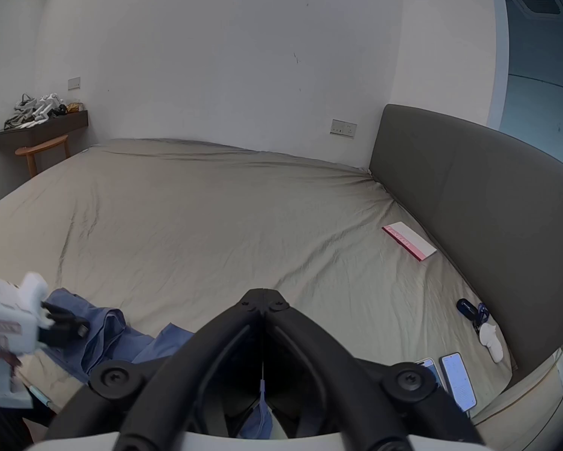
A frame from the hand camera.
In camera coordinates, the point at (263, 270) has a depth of 51.9 cm.
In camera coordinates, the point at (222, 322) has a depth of 8.0 cm.
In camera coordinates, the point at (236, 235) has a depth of 60.7 cm.
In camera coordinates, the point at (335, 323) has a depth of 42.5 cm.
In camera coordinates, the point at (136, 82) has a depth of 100.9 cm.
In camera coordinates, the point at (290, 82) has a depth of 111.7 cm.
